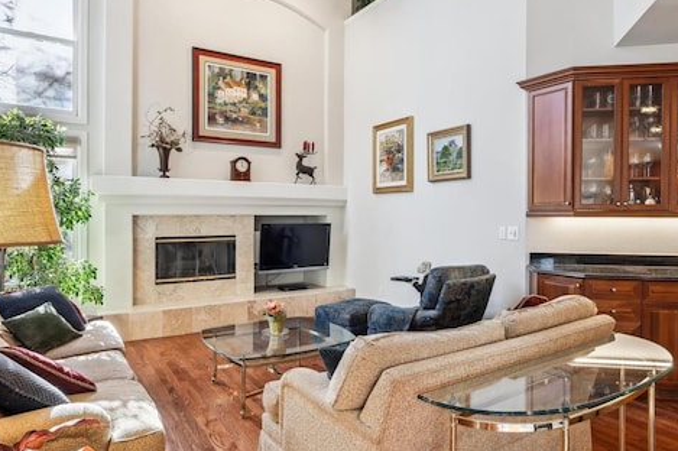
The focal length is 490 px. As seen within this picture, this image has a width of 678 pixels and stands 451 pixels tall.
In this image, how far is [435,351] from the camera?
6.53 ft

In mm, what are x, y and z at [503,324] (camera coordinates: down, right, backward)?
(460, 770, -2251)

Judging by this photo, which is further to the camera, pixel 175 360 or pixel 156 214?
pixel 156 214

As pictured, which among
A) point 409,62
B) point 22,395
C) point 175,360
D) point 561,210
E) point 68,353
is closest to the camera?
point 22,395

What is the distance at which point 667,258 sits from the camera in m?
3.90

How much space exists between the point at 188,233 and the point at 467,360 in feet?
15.0

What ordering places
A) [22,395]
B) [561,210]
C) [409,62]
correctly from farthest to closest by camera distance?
[409,62], [561,210], [22,395]

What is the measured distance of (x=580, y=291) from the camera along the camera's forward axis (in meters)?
3.65

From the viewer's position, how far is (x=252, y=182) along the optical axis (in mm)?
6123

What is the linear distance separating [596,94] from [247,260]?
14.1 ft

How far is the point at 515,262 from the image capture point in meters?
4.33

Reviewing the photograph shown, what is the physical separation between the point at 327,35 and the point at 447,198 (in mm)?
3193

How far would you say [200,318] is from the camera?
18.9 feet

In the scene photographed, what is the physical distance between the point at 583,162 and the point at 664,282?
1.12m

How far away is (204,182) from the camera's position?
579cm

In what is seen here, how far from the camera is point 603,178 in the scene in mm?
3913

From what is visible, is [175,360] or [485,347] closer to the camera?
[485,347]

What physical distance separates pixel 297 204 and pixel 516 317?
454cm

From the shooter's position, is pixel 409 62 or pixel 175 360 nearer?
pixel 175 360

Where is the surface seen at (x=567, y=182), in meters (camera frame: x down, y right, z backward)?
(-0.35, 1.88, -3.89)

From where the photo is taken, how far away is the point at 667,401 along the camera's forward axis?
3.47 m

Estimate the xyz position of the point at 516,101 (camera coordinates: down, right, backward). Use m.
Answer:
(-1.13, 1.62, -4.31)

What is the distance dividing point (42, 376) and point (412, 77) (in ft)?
14.8
